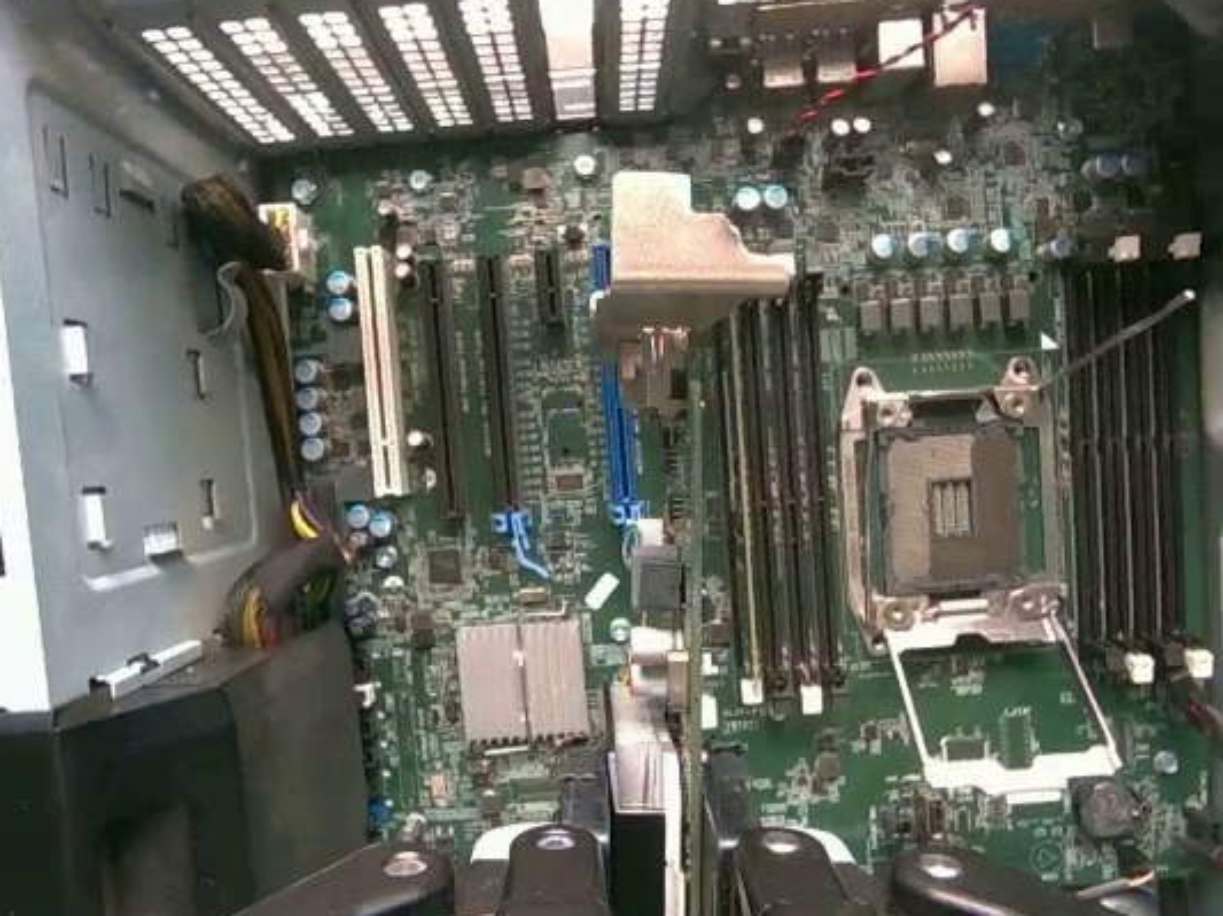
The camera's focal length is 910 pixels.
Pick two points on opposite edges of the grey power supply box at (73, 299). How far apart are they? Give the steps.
Real size ≈ 16.0 cm
Endpoints: (73, 17), (73, 696)
Size in the image = 696 - 17 = 679 px
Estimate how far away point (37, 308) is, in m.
0.192
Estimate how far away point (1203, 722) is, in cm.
29.7
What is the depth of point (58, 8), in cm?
20.8
